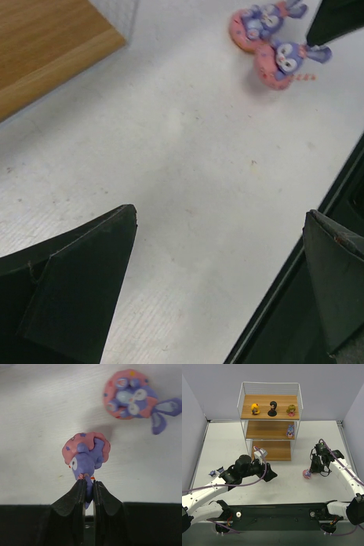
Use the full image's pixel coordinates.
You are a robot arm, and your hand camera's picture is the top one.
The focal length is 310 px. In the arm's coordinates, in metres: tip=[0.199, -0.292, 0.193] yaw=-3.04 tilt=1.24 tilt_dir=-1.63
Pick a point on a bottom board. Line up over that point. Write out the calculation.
Bottom board: at (34, 43)
Spot straight below the gripper: (147, 247)
Gap right in the picture ≈ -0.128 m
Gap up in the picture ≈ 0.179 m
Picture right, in the arm's axes = (cos(yaw), sin(yaw)) = (cos(-3.04), sin(-3.04)) = (-0.995, -0.101)
Picture up, in the arm's axes = (-sin(yaw), cos(yaw)) = (0.101, -0.995)
Move = gap right × picture right + gap up × picture up = -0.128 × (-0.995, -0.101) + 0.179 × (0.101, -0.995) = (0.145, -0.165) m
Goal = tip + move = (0.199, -0.292) + (0.145, -0.165) = (0.344, -0.457) m
Length of the move = √(0.145² + (-0.165)²) = 0.220 m
Lined up to begin with (within 0.02 m)? 0.220 ≥ 0.02, so no
